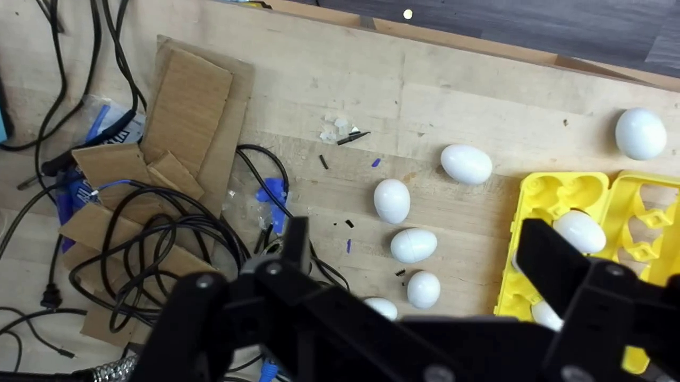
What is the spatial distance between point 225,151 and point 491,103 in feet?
1.060

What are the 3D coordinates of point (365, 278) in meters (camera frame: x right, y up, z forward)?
(0.035, -0.130, 0.585)

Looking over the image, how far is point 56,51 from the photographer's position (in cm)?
44.9

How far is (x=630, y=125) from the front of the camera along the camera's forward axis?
43.3 cm

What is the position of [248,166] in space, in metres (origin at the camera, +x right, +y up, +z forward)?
(-0.123, 0.033, 0.508)

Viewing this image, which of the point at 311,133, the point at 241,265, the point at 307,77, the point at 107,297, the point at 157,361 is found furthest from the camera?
the point at 107,297

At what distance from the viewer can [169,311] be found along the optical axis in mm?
94

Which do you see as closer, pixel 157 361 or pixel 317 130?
pixel 157 361

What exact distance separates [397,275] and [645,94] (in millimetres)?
379

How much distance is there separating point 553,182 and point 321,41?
32.9 cm

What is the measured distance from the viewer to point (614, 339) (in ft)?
0.270

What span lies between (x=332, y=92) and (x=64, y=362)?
26.69 inches

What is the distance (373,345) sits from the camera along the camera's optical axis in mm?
78

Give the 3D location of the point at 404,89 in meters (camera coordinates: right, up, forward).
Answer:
(0.072, 0.120, 0.455)

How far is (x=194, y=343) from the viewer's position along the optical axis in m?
0.084

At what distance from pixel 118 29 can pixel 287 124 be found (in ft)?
0.694

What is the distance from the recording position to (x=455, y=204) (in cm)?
52.2

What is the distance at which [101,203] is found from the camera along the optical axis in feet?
1.607

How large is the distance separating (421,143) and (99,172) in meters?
0.388

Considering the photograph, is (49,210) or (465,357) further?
(49,210)

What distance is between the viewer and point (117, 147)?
450 mm

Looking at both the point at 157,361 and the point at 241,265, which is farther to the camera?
the point at 241,265

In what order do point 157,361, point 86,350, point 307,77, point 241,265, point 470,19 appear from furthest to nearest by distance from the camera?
point 470,19, point 86,350, point 241,265, point 307,77, point 157,361
